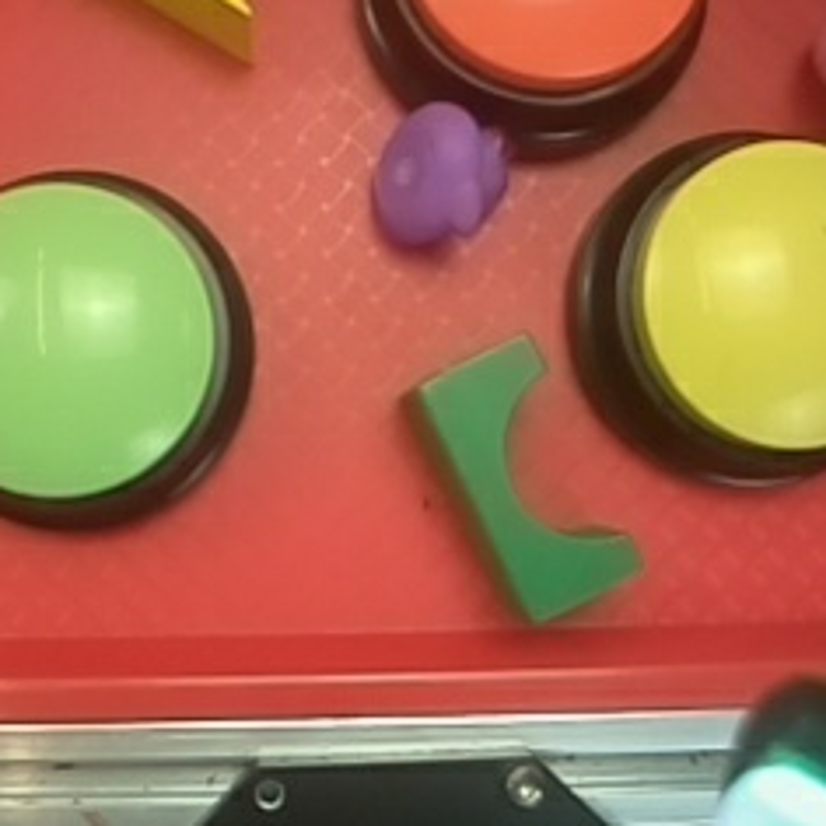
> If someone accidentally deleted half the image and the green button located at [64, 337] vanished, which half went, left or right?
Left
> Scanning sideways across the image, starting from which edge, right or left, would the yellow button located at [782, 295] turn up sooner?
Right
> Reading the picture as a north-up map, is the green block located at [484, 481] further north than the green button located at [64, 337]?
No
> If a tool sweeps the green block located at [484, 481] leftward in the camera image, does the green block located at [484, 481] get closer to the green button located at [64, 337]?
Yes
